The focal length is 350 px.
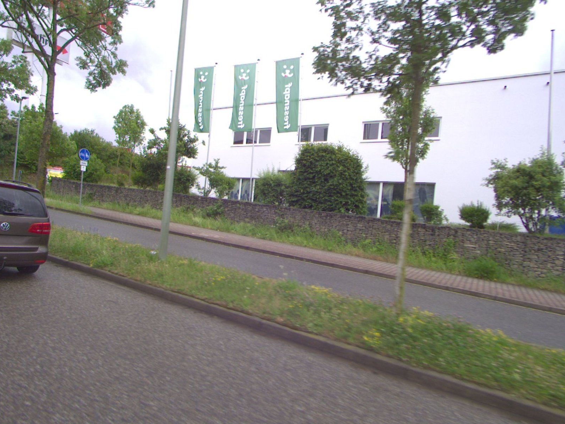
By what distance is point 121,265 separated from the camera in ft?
23.1

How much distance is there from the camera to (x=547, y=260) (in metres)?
11.1

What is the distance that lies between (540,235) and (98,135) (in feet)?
184

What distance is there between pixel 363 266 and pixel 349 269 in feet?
2.51

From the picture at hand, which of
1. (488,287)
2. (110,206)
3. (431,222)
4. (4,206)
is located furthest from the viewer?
(110,206)

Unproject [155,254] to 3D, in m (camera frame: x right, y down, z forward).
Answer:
(-2.89, 0.92, 7.79)

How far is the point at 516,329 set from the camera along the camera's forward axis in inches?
234

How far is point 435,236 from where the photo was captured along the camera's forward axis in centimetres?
1274

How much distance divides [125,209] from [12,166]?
104 feet

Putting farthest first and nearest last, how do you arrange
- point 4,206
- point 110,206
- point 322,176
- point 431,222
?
point 110,206 → point 322,176 → point 431,222 → point 4,206

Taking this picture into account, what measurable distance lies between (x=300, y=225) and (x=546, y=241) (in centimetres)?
861

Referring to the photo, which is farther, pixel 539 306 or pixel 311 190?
pixel 311 190

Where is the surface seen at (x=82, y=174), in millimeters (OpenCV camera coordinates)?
(-15425, -2790, 26300)

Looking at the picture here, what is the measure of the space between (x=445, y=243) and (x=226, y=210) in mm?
10129

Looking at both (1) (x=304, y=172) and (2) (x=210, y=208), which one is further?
(2) (x=210, y=208)

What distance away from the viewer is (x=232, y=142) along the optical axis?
2979 centimetres

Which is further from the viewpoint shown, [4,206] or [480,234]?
[480,234]

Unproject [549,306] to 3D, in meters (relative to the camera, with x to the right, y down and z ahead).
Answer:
(5.84, 1.99, 7.82)

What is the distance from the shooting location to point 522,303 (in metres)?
7.99

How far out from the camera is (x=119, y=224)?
1460cm

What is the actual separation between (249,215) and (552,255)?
1160 cm

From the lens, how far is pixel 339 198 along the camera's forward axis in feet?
51.5

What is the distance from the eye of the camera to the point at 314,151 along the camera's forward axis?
54.2 ft
